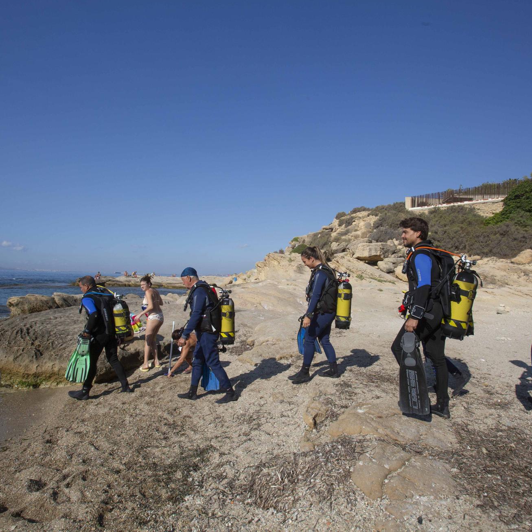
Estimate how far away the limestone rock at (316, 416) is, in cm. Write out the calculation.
Endpoints: (324, 404), (308, 428)
Physical size ≈ 32.3 cm
Apparent size = √((324 - 308)² + (428 - 404)²) = 29 px
Focal length ≈ 360 px
Depth = focal length × physical size / apparent size = 360 × 32.3 / 29 = 401.0 cm
